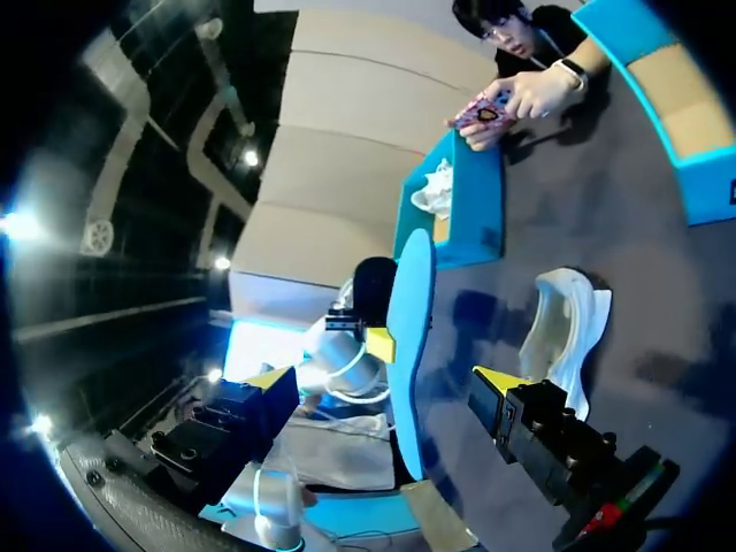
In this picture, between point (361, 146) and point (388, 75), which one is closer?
point (388, 75)

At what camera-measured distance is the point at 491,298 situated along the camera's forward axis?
501mm

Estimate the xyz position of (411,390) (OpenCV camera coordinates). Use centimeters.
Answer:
(2.2, 8.8, 18.3)

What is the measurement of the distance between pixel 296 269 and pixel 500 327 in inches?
65.67

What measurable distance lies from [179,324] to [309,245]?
14.794 feet

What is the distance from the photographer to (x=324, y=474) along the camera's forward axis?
72.4 centimetres

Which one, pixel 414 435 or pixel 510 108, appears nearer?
pixel 414 435

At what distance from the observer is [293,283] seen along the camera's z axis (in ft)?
5.870

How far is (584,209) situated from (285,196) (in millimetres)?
2251

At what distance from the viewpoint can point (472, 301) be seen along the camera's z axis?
1.869 ft

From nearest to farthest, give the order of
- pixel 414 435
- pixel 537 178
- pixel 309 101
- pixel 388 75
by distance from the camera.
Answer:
pixel 414 435 < pixel 537 178 < pixel 388 75 < pixel 309 101

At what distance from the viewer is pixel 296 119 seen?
1830mm

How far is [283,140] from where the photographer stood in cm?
190.6

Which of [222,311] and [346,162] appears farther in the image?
[222,311]

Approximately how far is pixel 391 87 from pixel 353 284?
7.063ft

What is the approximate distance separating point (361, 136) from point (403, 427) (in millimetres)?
2433

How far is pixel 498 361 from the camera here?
1.442ft

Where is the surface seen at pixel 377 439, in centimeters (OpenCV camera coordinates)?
(-2.9, 67.6, 88.6)

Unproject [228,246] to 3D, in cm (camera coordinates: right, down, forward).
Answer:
(-371.1, -86.1, 485.7)

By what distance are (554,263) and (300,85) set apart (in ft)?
7.721

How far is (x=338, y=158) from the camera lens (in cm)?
204.4

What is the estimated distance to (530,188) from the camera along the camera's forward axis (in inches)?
15.98

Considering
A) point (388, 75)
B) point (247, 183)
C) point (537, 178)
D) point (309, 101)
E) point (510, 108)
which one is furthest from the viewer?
point (247, 183)
